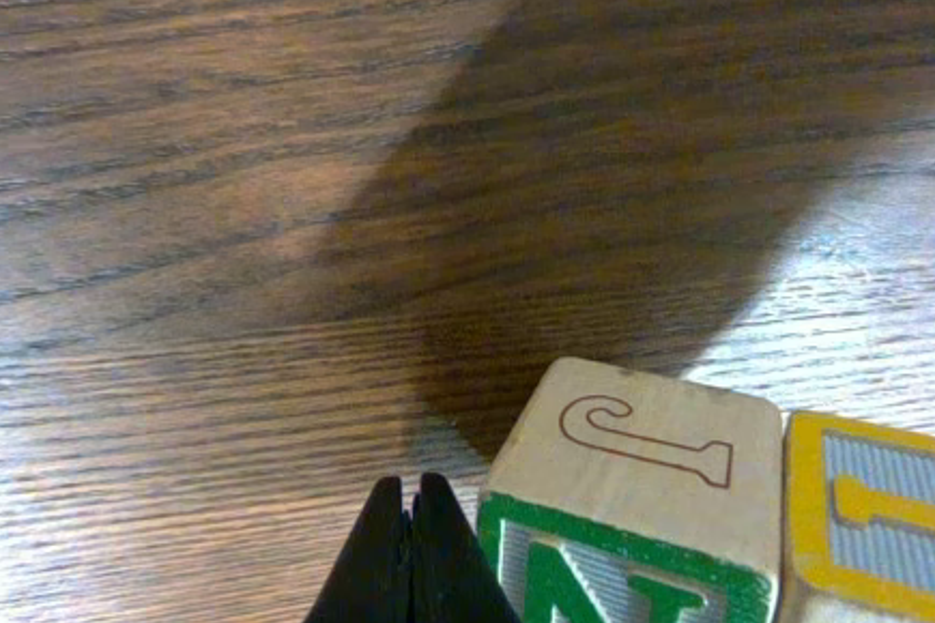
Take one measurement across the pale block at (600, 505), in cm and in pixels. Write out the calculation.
Actual span ~ 3.2 cm
Endpoints: (482, 500), (781, 513)
Span in the image = sqrt((781 - 482)**2 + (513 - 500)**2) = 299 px
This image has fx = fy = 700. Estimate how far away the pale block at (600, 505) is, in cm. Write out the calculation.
Distance = focal length * actual span / span in the image = 700 * 3.2 / 299 = 7.5 cm
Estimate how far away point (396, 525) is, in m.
0.079
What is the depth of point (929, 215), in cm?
10.3
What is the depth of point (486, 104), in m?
0.084
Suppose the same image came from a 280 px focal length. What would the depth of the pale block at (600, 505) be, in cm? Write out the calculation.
Distance = focal length * actual span / span in the image = 280 * 3.2 / 299 = 3.0 cm
